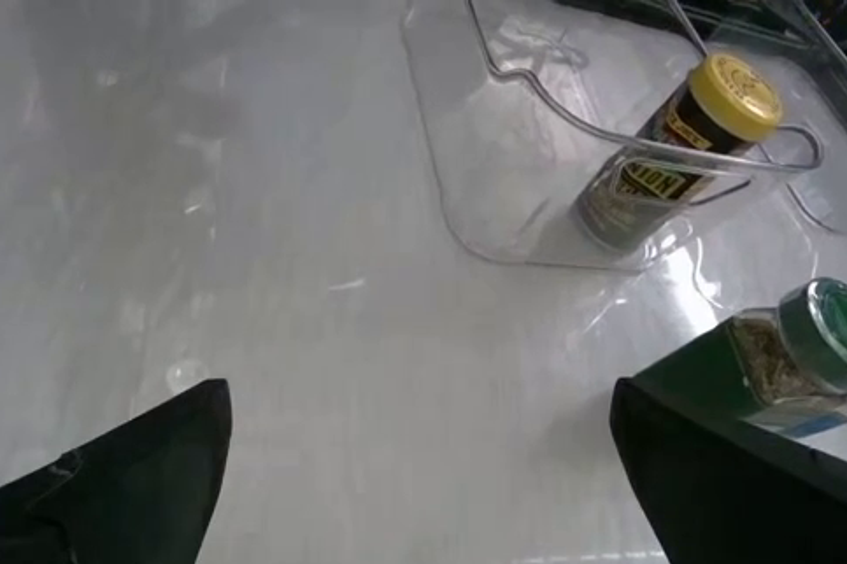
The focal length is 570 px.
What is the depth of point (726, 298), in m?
0.371
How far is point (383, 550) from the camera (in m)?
0.228
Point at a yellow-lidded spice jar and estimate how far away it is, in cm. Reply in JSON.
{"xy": [718, 116], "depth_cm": 26.9}
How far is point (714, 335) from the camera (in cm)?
24.9
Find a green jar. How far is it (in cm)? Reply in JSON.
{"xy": [798, 356], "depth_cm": 21.3}
